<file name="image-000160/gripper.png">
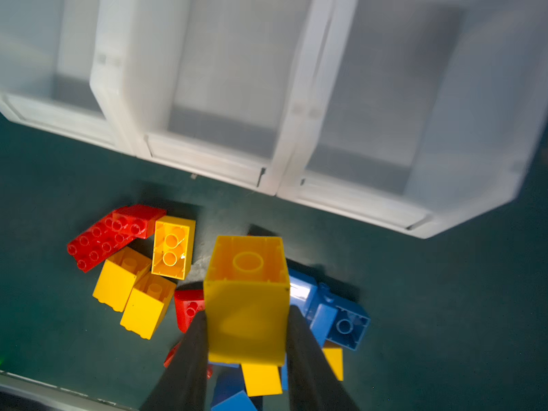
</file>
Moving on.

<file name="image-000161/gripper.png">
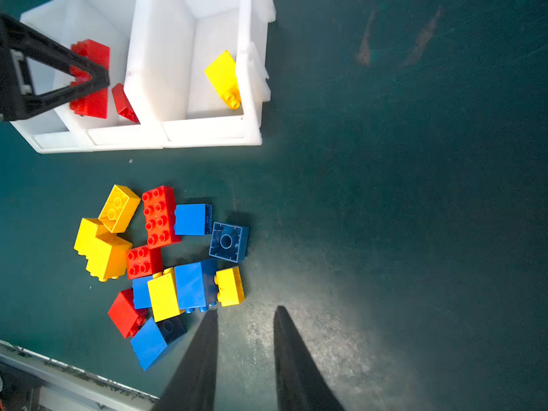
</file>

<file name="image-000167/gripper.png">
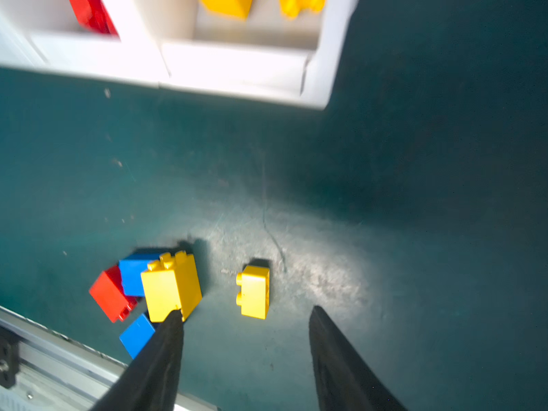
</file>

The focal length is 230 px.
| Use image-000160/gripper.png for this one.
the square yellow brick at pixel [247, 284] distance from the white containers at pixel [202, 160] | 11.8 cm |
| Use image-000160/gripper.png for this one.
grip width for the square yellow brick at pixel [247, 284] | 3.1 cm |
